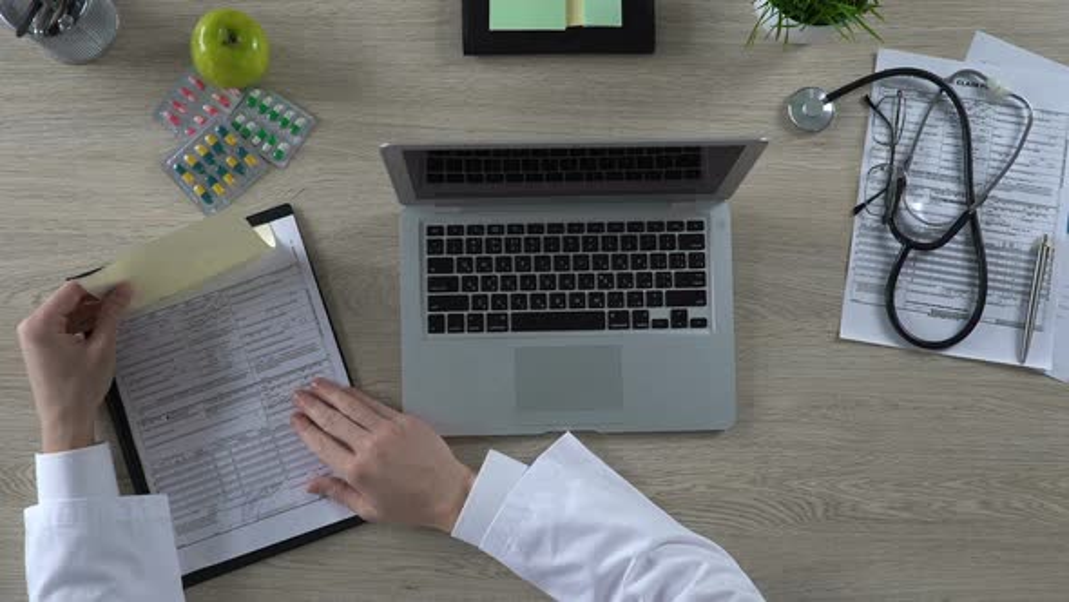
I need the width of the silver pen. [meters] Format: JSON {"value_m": 0.01}
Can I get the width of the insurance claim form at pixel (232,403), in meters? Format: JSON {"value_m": 0.22}
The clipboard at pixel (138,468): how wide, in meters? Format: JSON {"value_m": 0.24}
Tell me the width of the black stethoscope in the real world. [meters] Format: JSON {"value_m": 0.18}
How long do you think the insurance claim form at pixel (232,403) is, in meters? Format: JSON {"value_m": 0.34}
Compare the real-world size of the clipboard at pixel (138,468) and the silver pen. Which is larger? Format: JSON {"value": "clipboard"}
